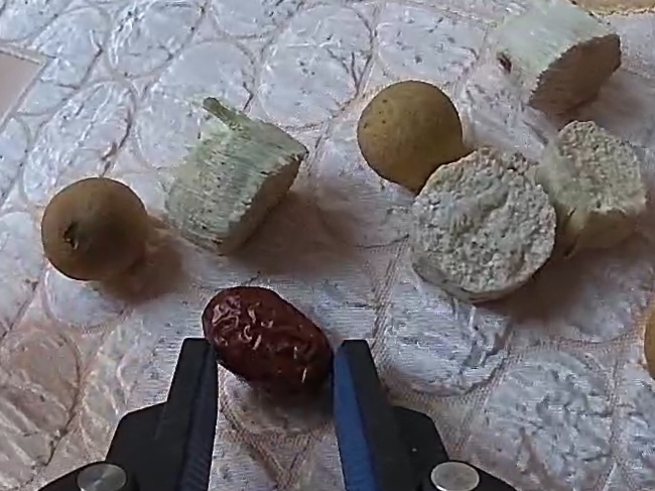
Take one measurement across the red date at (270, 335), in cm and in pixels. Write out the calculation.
Physical size ≈ 1.8 cm
Opposite edges: (241, 378), (291, 305)
Size in the image = √((291 - 241)² + (378 - 305)²) = 88 px
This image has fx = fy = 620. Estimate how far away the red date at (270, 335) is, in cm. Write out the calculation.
Depth = focal length × physical size / size in the image = 620 × 1.8 / 88 = 12.7 cm
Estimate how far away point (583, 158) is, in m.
0.119
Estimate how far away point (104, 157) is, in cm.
16.9
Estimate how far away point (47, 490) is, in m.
0.074
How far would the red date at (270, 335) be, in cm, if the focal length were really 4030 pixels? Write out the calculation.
Depth = focal length × physical size / size in the image = 4030 × 1.8 / 88 = 82.4 cm
